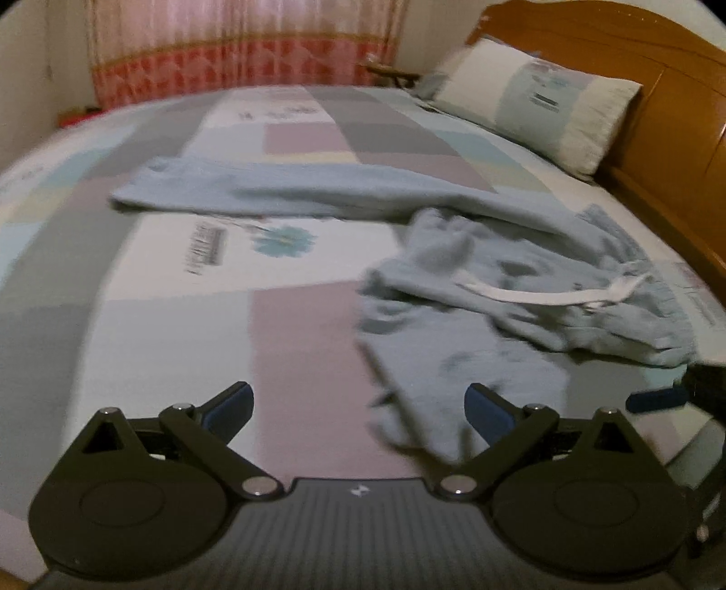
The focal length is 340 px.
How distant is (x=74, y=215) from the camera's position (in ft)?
1.289

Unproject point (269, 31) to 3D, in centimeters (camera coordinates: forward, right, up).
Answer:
(163.2, -59.1, 182.3)

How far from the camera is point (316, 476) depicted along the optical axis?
0.670 feet

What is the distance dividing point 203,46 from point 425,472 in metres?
2.521

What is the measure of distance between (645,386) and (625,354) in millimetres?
49

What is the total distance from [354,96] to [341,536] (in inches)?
52.64

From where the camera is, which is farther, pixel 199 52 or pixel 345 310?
pixel 199 52

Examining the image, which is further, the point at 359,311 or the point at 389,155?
the point at 389,155

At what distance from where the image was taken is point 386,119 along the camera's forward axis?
830 millimetres

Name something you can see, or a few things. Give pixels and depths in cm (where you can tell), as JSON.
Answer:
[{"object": "bed", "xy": [136, 291], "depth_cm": 29.8}, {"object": "trousers", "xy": [477, 272], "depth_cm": 35.0}, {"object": "curtain", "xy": [236, 59], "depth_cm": 170.5}, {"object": "pillow", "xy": [536, 105], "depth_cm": 72.0}, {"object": "headboard", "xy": [658, 114]}]

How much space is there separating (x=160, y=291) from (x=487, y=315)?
320 mm

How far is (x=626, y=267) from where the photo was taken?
39.0 cm

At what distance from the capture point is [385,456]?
0.219 metres

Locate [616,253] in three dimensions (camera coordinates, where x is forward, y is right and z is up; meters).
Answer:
(0.404, 0.396, 0.083)

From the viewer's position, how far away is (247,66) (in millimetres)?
1775

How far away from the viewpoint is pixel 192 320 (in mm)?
283

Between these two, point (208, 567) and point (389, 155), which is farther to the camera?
point (389, 155)

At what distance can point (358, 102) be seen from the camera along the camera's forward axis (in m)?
0.989
